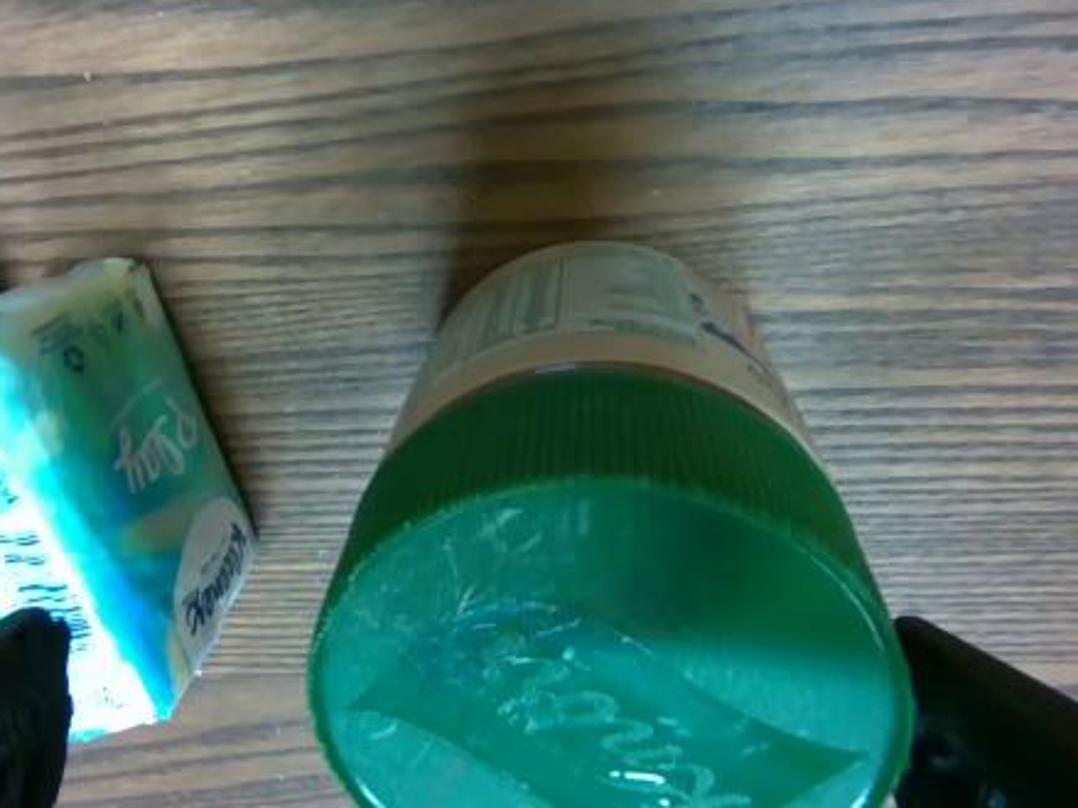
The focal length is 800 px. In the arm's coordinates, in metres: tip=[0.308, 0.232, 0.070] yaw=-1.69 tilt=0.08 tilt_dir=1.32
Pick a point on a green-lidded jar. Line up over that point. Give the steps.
Green-lidded jar: at (607, 612)
Spot straight below the gripper: (487, 655)
Error right in the picture ≈ 0.012 m
Error up in the picture ≈ 0.015 m
Picture right, in the arm's axes = (cos(yaw), sin(yaw)) = (cos(-1.69), sin(-1.69)) = (-0.119, -0.993)
Picture up, in the arm's axes = (-sin(yaw), cos(yaw)) = (0.993, -0.119)
Move = error right × picture right + error up × picture up = 0.012 × (-0.119, -0.993) + 0.015 × (0.993, -0.119) = (0.013, -0.014) m
Goal = tip + move = (0.308, 0.232) + (0.013, -0.014) = (0.321, 0.218) m
Length of the move = √(0.013² + (-0.014)²) = 0.019 m
Already lined up (within 0.02 m)? 0.019 < 0.02, so yes
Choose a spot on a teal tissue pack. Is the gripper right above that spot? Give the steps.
Teal tissue pack: at (82, 514)
Spot straight below the gripper: (487, 655)
Error right in the picture ≈ -0.070 m
Error up in the picture ≈ -0.005 m (measured in the arm's xy plane; from this camera angle, the point appears above the landing spot)
Picture right, in the arm's axes = (cos(yaw), sin(yaw)) = (cos(-1.69), sin(-1.69)) = (-0.119, -0.993)
Picture up, in the arm's axes = (-sin(yaw), cos(yaw)) = (0.993, -0.119)
Move = error right × picture right + error up × picture up = -0.070 × (-0.119, -0.993) + (-0.005) × (0.993, -0.119) = (0.003, 0.070) m
Goal = tip + move = (0.308, 0.232) + (0.003, 0.070) = (0.311, 0.302) m
Length of the move = √(0.003² + 0.070²) = 0.070 m
Lined up (within 0.02 m)? 0.070 ≥ 0.02, so no
